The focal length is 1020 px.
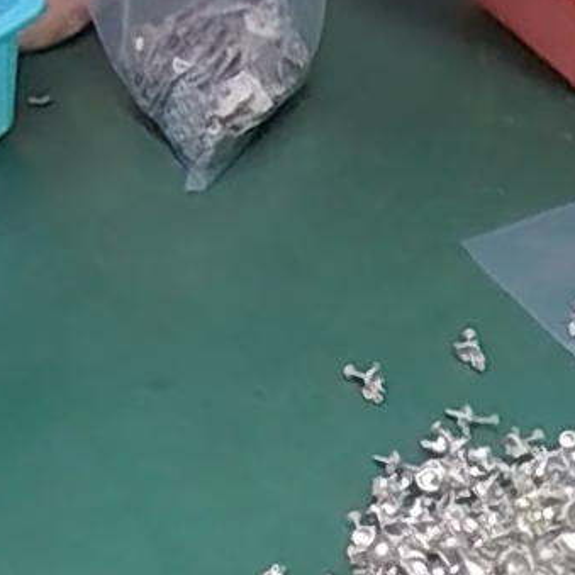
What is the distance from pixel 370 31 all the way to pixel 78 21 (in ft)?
0.532

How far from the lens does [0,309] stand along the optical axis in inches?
17.45

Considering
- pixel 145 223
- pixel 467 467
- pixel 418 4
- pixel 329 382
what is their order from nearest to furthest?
pixel 467 467 < pixel 329 382 < pixel 145 223 < pixel 418 4

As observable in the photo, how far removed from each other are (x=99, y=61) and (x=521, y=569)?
1.374ft

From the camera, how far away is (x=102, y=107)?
555 millimetres

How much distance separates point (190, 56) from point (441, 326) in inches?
7.57

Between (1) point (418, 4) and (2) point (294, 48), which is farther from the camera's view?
(1) point (418, 4)

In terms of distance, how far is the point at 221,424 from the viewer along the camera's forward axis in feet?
1.272

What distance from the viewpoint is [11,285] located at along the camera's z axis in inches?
18.01

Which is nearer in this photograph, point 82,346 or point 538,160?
point 82,346

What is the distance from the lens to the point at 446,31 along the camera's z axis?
607mm

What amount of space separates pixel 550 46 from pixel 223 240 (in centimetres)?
21.6

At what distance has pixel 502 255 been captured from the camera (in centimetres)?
47.0

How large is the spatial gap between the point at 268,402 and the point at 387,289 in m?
0.091

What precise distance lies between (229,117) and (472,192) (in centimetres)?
12.4

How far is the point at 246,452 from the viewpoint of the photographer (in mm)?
378

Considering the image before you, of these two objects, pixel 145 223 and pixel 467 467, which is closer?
pixel 467 467

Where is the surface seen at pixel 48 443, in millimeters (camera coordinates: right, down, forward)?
(-91, 59, 384)

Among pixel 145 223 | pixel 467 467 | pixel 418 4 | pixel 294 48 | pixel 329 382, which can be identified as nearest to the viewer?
pixel 467 467

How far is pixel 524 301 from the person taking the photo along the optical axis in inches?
17.75

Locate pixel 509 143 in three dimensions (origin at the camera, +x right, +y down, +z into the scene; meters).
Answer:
(0.114, -0.072, 0.535)

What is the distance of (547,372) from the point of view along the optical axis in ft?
1.370

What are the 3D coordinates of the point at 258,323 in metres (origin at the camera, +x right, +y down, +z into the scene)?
(-0.012, 0.016, 0.435)
